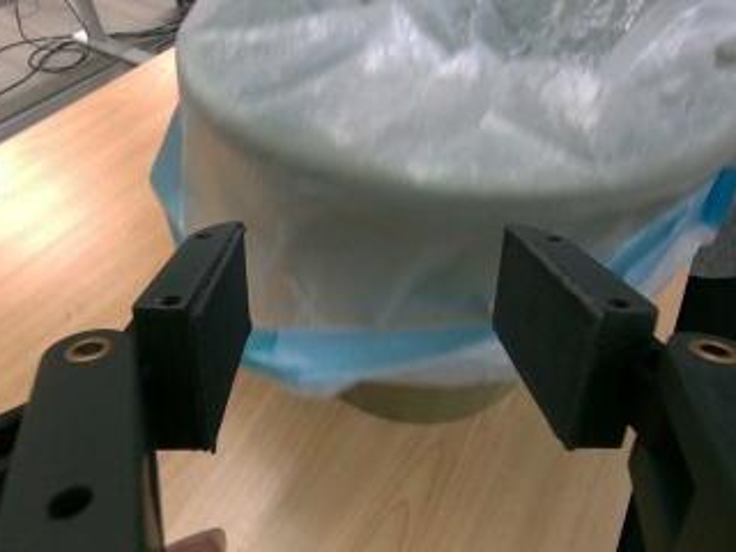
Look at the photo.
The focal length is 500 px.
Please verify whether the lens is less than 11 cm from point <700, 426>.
yes

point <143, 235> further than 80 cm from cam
no

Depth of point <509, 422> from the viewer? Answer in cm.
29.7 cm

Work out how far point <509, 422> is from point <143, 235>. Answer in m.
0.305 m

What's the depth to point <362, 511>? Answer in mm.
263 mm

